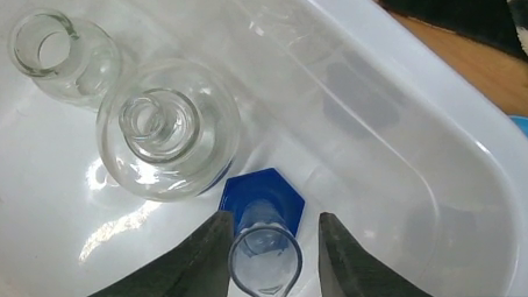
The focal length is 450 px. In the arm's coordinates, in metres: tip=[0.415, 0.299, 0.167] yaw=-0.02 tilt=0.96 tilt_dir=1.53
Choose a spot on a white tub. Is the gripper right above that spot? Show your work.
White tub: pixel (382, 135)
Going straight down, the gripper lands at: (274, 217)
Gap right in the picture ~ 0.038 m
Gap up in the picture ~ 0.032 m
Picture right, in the arm's axes = (cos(yaw), sin(yaw)) = (cos(-0.02), sin(-0.02)) = (1.000, -0.020)
Picture up, in the arm's axes = (-sin(yaw), cos(yaw)) = (0.020, 1.000)
Move = gap right * picture right + gap up * picture up = 0.038 * (1.000, -0.020) + 0.032 * (0.020, 1.000) = (0.039, 0.031) m
Goal = tip + move = (0.415, 0.299) + (0.039, 0.031) = (0.454, 0.330) m
Length of the move = sqrt(0.039**2 + 0.031**2) = 0.050 m
Lined up (within 0.02 m)? 0.050 >= 0.02, so no
